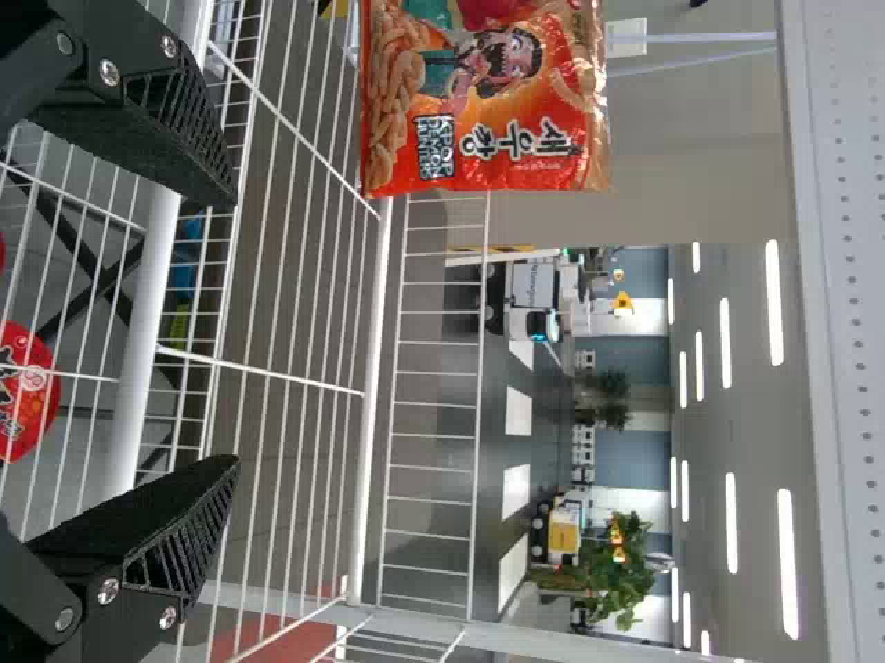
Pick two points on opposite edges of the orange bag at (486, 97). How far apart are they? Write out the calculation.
True span ≈ 19.9 cm
Edges: (362, 99), (603, 96)
Span in pixels = √((603 - 362)² + (99 - 96)²) = 241 px
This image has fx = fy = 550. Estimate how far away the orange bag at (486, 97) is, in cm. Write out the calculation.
Distance = focal length × true span / span in pixels = 550 × 19.9 / 241 = 45.4 cm
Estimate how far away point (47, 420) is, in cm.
54.4
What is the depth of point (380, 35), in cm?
43.3
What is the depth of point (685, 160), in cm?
150.2
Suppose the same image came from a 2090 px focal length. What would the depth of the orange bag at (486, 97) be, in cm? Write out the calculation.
Distance = focal length × true span / span in pixels = 2090 × 19.9 / 241 = 172.6 cm
